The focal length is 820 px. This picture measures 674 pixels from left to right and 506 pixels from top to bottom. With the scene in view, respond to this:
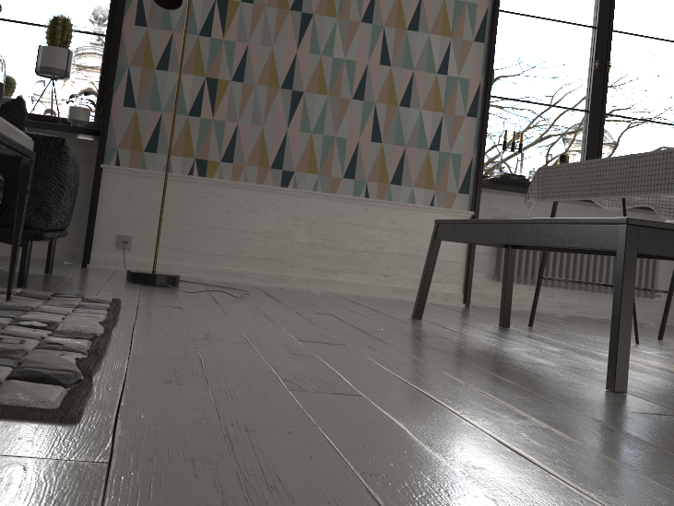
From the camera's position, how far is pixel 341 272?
16.4ft

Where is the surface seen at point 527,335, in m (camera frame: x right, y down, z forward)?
(0.81, 0.35, 3.56)

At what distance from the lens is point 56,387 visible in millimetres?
1284

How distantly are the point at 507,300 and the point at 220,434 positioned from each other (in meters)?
2.77

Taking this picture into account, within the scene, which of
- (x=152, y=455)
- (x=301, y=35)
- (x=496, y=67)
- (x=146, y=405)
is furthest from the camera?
(x=496, y=67)

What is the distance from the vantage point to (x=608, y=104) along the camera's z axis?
3943cm

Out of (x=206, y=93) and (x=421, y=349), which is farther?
(x=206, y=93)

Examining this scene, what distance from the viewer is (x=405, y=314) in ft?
12.8

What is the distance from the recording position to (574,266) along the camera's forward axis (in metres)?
5.57

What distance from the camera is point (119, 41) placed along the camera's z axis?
15.2 feet

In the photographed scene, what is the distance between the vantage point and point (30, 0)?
33.4 metres

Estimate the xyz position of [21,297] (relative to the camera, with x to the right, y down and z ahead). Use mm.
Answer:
(-993, 139, 2567)

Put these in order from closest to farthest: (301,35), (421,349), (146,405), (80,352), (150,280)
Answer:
(146,405) → (80,352) → (421,349) → (150,280) → (301,35)

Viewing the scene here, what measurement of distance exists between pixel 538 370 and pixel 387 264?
2.68 meters

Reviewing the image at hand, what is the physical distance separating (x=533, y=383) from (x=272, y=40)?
3.29 meters

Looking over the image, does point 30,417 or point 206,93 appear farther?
point 206,93

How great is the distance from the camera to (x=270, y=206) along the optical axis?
4.88 metres

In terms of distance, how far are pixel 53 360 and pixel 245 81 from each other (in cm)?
355

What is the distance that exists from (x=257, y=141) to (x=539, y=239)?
252cm

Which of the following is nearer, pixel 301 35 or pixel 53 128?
pixel 53 128

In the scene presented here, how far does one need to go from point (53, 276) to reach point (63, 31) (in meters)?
1.65

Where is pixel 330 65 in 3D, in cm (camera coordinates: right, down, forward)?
(-4, -115, 493)

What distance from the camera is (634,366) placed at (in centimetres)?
285
